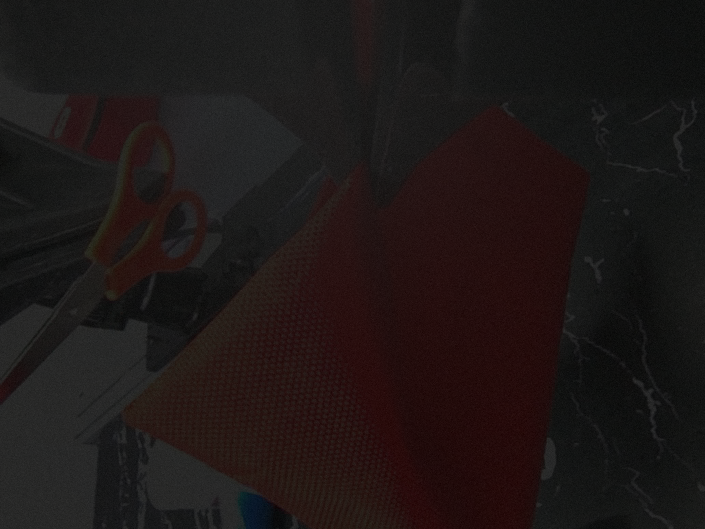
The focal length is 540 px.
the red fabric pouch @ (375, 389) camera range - 11.7cm.
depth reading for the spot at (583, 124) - 29.5cm.
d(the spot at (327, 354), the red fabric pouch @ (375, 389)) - 1.4cm.
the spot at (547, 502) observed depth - 24.9cm.
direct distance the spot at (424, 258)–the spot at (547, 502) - 16.8cm.
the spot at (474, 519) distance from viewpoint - 14.2cm.
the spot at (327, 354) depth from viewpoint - 11.3cm.
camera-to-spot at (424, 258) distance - 14.9cm.
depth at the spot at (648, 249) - 25.0cm.
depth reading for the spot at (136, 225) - 14.2cm.
